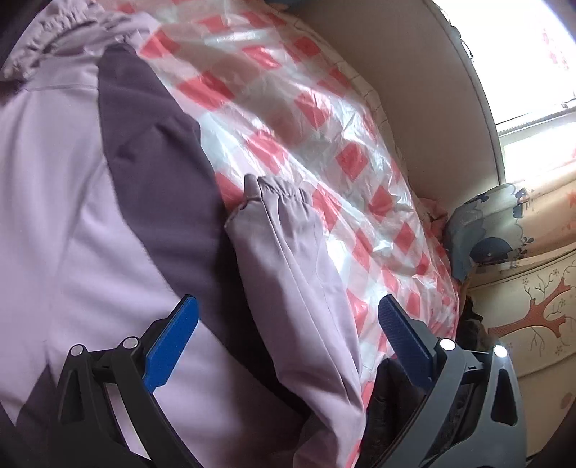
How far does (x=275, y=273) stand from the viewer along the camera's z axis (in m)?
0.126

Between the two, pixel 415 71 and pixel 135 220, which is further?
pixel 415 71

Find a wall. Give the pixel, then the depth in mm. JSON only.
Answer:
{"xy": [413, 90], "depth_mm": 500}

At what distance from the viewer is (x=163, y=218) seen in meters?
0.126

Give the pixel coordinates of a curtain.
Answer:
(485,230)

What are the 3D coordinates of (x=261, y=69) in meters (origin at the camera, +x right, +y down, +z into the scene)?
(-0.035, -0.235, 0.250)

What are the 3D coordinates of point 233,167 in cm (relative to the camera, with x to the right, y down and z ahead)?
(-5.5, -6.9, 21.6)

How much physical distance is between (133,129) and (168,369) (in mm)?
153

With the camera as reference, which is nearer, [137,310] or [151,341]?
[151,341]

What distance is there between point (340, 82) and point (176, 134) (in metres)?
0.432

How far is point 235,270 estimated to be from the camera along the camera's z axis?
0.153 m

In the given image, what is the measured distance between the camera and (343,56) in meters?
0.485

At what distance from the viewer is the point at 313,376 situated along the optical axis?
0.344 feet

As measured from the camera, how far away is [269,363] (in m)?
0.139

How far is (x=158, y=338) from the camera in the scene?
0.069m

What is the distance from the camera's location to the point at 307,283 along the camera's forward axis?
0.438 feet

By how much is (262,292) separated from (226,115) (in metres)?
0.209

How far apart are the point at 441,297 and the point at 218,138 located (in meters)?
0.643

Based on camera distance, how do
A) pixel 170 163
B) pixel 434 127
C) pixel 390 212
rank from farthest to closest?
1. pixel 434 127
2. pixel 390 212
3. pixel 170 163
